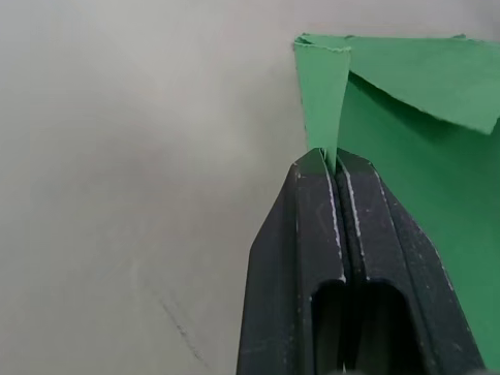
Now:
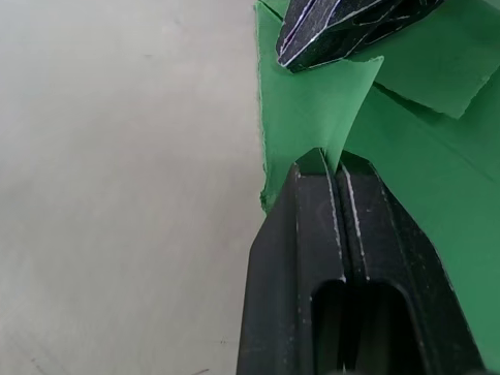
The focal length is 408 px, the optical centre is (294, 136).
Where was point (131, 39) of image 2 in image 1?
[243, 57]
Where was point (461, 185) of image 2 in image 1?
out of view
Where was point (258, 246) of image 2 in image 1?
on the gripper
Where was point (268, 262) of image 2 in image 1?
on the gripper
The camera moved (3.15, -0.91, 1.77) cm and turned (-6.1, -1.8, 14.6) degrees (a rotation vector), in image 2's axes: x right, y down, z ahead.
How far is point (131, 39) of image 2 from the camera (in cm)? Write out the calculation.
In image 1: (243, 57)
Lens distortion: small
With the camera's turn undone = (243, 57) rotated by (6.1, 1.8, -14.6) degrees = (231, 26)
Disparity in x = 231 - 131 = 100 px
Pixels from centre = 231 - 294 = -63 px
Depth = (focal length · move right - pixels from centre · move ahead) / disparity = (408 · 3.15 - (-63) · 1.77) / 100 = (1285.2 - (-111.51)) / 100 = 1396.71 / 100 = 14.0 cm
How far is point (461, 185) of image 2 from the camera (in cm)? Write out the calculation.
In image 1: out of view, so can't triangulate
Depth ≈ 11.3 cm
